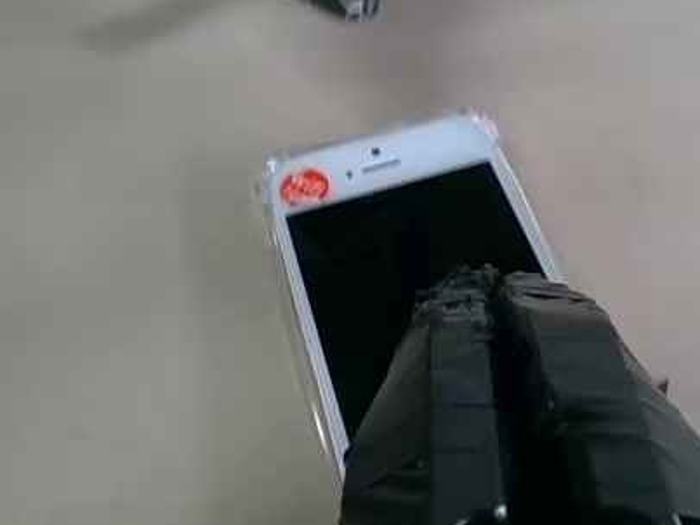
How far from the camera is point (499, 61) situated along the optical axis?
7.21 inches

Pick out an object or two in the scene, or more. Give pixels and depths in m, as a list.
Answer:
- case [278,284]: 0.160 m

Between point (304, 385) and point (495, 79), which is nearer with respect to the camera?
point (304, 385)

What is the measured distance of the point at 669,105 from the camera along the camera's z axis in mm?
174

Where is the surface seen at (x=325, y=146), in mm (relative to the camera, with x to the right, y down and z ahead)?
(-6, -29, 174)

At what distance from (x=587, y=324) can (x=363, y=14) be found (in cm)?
9.7

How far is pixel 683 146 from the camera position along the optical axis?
16.8 cm

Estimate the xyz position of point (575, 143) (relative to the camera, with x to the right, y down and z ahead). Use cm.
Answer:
(5.8, -3.1, 17.1)

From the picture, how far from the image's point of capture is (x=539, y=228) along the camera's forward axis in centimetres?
16.2

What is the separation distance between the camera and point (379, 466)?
0.206 ft

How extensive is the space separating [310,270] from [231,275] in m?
0.02

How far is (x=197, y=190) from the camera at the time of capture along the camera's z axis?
0.17 m

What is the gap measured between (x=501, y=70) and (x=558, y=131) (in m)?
0.02

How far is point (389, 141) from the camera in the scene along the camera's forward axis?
17.2 centimetres

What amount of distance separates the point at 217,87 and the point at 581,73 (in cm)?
9.8

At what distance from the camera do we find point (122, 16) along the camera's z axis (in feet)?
0.65
